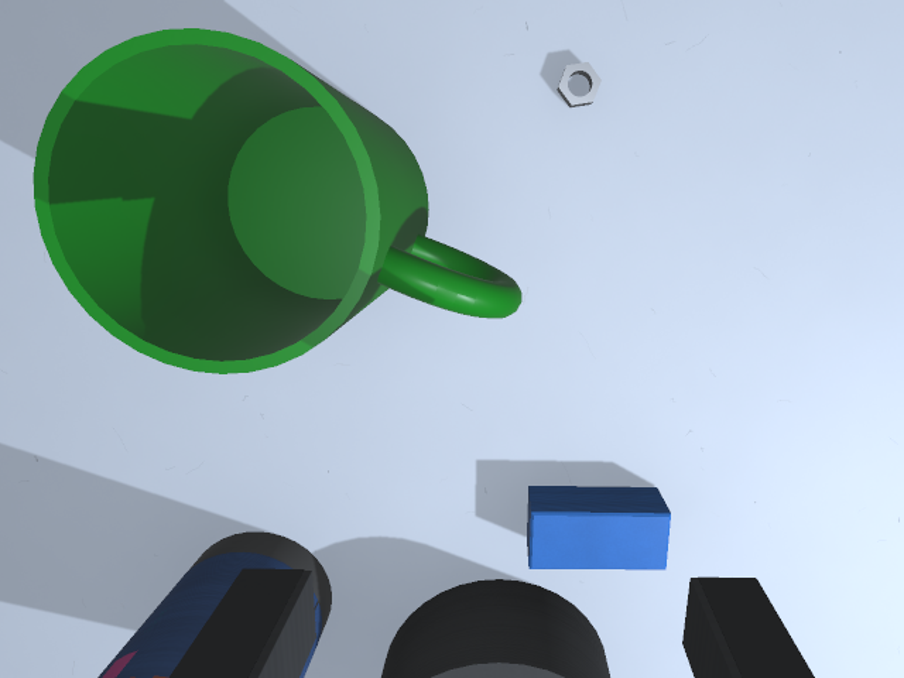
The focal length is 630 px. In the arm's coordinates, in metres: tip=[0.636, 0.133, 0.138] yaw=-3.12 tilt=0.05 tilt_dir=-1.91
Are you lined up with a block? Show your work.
Block: pixel (596, 527)
Going straight down, the gripper lands at: (501, 386)
Error right in the image ≈ 0.036 m
Error up in the image ≈ -0.046 m
Image right, in the arm's axes = (cos(yaw), sin(yaw)) = (cos(-3.12), sin(-3.12)) = (-1.000, -0.022)
Image up, in the arm's axes = (-sin(yaw), cos(yaw)) = (0.022, -1.000)
Move = error right × image right + error up × image up = 0.036 × (-1.000, -0.022) + (-0.046) × (0.022, -1.000) = (-0.037, 0.045) m
New position = tip + move = (0.636, 0.133) + (-0.037, 0.045) = (0.599, 0.178) m
Distance to move = √((-0.037)² + 0.045²) = 0.058 m
Lined up (within 0.02 m)? 0.058 ≥ 0.02, so no
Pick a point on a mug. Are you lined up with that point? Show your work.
Mug: pixel (235, 205)
Going straight down, the gripper lands at: (501, 386)
Error right in the image ≈ -0.095 m
Error up in the image ≈ 0.065 m
Image right, in the arm's axes = (cos(yaw), sin(yaw)) = (cos(-3.12), sin(-3.12)) = (-1.000, -0.022)
Image up, in the arm's axes = (-sin(yaw), cos(yaw)) = (0.022, -1.000)
Move = error right × image right + error up × image up = -0.095 × (-1.000, -0.022) + 0.065 × (0.022, -1.000) = (0.096, -0.063) m
New position = tip + move = (0.636, 0.133) + (0.096, -0.063) = (0.732, 0.070) m
Distance to move = √(0.096² + (-0.063)²) = 0.115 m
Lined up (within 0.02 m)? 0.115 ≥ 0.02, so no
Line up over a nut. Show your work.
Nut: pixel (592, 84)
Going straight down, the gripper lands at: (501, 386)
Error right in the image ≈ 0.027 m
Error up in the image ≈ 0.109 m
Image right, in the arm's axes = (cos(yaw), sin(yaw)) = (cos(-3.12), sin(-3.12)) = (-1.000, -0.022)
Image up, in the arm's axes = (-sin(yaw), cos(yaw)) = (0.022, -1.000)
Move = error right × image right + error up × image up = 0.027 × (-1.000, -0.022) + 0.109 × (0.022, -1.000) = (-0.025, -0.110) m
New position = tip + move = (0.636, 0.133) + (-0.025, -0.110) = (0.611, 0.023) m
Distance to move = √((-0.025)² + (-0.110)²) = 0.113 m
Lined up before the move (within 0.02 m)? 0.113 ≥ 0.02, so no
